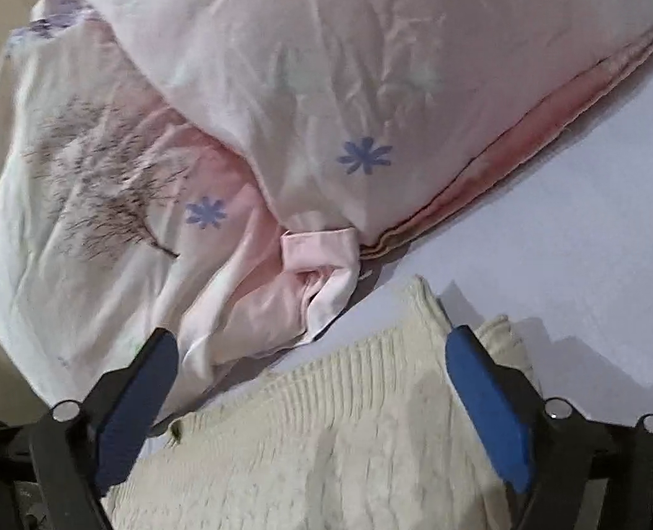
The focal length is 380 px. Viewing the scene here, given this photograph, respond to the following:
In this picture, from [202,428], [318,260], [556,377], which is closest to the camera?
[556,377]

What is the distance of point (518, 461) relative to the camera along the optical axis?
6.8 centimetres

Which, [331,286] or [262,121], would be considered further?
[331,286]

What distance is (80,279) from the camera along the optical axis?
238 millimetres

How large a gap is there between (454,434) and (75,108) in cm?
27.2

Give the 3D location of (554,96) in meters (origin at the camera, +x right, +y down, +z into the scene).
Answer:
(0.105, -0.074, 0.140)

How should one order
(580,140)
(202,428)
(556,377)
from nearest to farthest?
(556,377) → (580,140) → (202,428)

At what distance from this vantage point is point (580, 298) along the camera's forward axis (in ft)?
0.41

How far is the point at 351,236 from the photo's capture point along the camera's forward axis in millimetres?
202

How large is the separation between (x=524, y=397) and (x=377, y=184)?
12.3 cm

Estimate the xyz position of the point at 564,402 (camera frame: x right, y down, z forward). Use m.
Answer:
(0.056, 0.034, 0.074)

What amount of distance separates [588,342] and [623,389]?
0.94 inches

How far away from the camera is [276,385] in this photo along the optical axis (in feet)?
0.78

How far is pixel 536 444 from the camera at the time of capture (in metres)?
0.07

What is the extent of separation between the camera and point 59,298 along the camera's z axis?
0.25 metres

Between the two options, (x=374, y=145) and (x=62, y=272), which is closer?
(x=374, y=145)

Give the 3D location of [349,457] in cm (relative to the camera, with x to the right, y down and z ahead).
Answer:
(1.1, 8.9, 16.1)

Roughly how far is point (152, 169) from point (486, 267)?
0.20m

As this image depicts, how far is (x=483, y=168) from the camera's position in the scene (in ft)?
0.57

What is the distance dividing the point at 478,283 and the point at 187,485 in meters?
0.27

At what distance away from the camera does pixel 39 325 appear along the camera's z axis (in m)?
0.27

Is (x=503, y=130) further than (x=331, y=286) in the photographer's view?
No

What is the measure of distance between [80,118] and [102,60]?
0.04 metres
